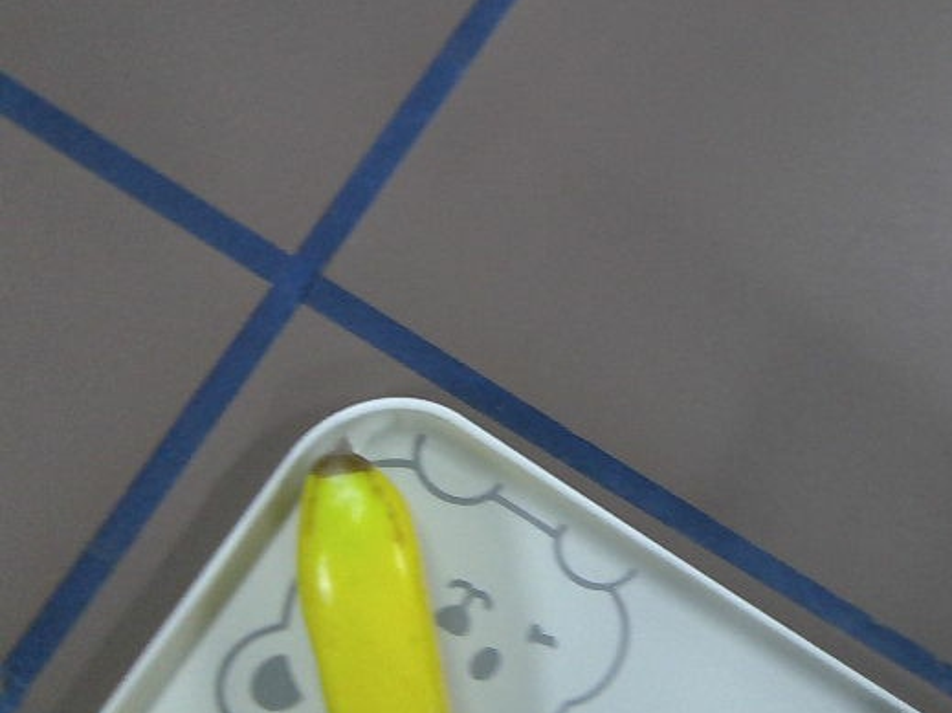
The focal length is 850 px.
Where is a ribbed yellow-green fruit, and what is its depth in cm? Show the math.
Position in the image: (360, 569)
Edge pixels: (303, 607), (424, 585)
Span in pixels = sqrt((424 - 303)^2 + (607 - 585)^2) = 123 px
Real span: about 3.2 cm
Depth = focal length * real span / span in pixels = 850 * 3.2 / 123 = 22.1 cm
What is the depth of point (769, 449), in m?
0.29
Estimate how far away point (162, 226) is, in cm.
24.5
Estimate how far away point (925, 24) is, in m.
0.31
